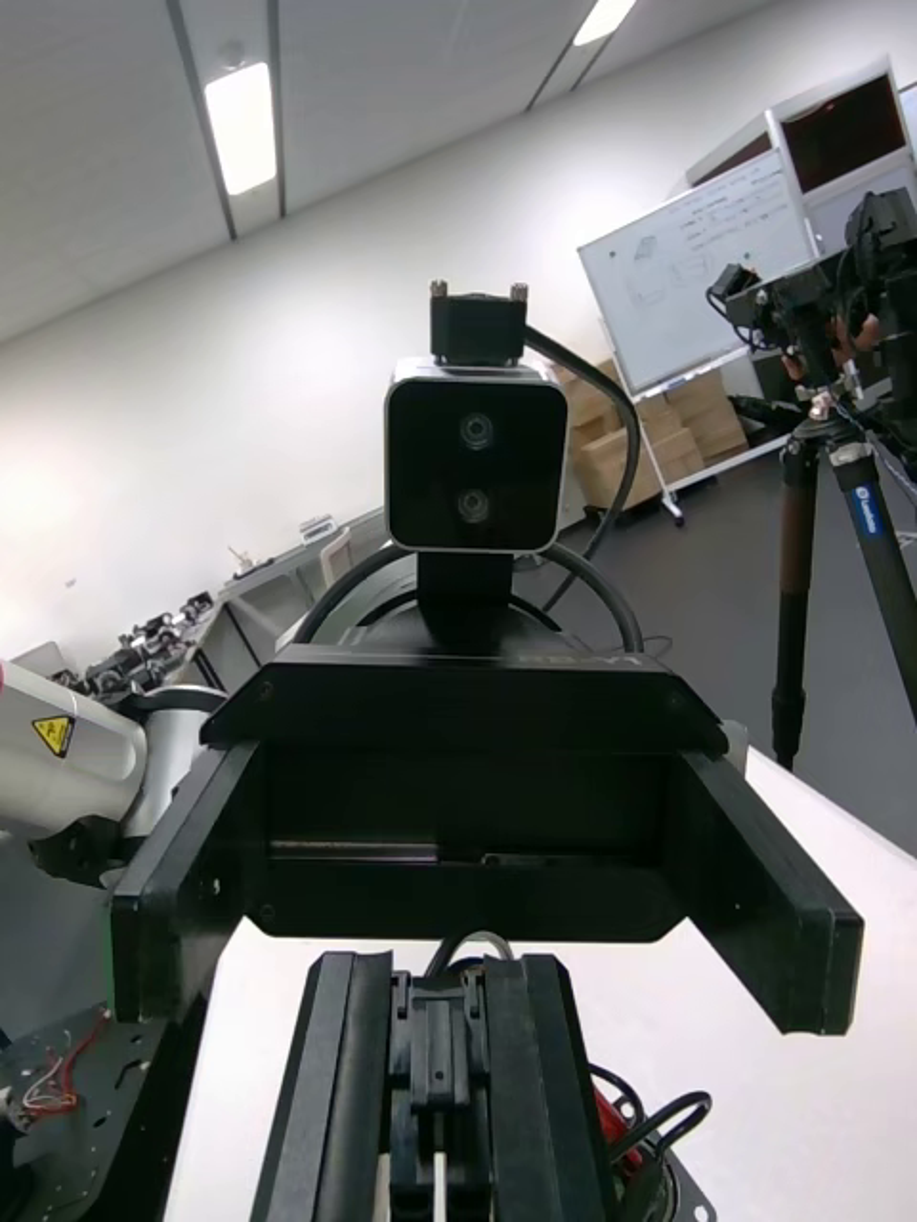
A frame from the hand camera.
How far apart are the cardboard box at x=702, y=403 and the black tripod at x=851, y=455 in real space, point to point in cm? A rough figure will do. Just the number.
414
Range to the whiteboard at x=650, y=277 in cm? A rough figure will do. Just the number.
416
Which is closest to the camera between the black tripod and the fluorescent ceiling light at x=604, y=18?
black tripod
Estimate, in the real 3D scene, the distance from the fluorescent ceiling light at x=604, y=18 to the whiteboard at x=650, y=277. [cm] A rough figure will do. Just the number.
153
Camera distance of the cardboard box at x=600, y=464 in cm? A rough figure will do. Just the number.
465
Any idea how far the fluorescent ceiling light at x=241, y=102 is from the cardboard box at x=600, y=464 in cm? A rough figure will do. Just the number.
268
